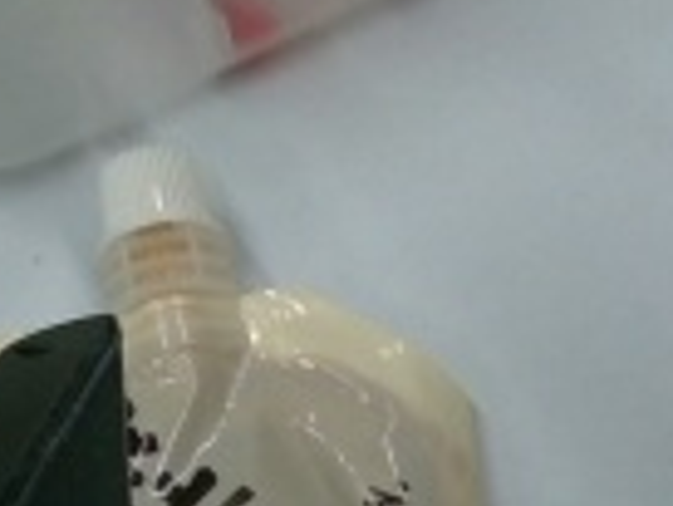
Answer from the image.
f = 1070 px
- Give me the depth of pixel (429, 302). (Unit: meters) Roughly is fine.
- 0.18 m
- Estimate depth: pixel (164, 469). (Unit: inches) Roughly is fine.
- 6 in
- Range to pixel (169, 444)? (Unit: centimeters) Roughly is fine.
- 15 cm
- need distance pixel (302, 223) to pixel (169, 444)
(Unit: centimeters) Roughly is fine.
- 5 cm
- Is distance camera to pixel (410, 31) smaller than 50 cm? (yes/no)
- Yes
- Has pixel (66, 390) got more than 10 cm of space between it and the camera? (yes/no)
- No
